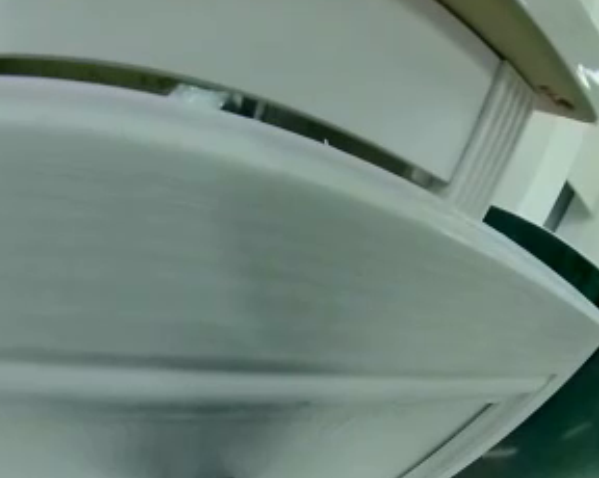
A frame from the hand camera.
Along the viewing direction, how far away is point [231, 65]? 0.140 meters.
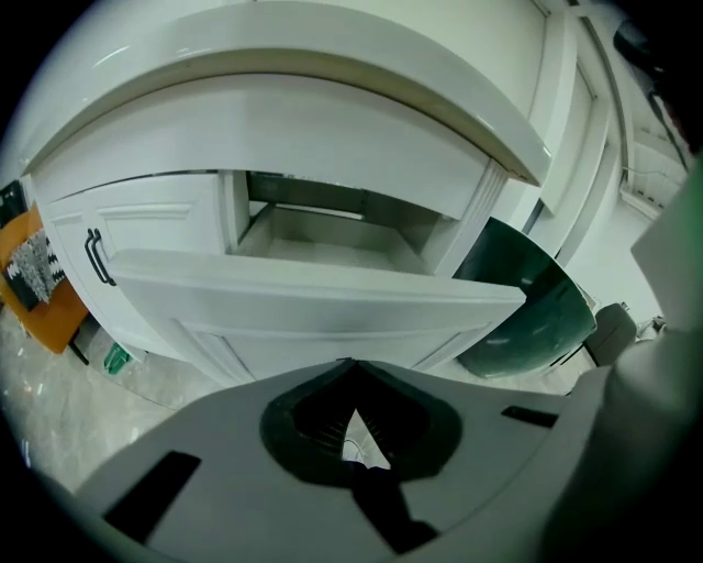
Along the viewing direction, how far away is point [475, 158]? 0.132 meters.
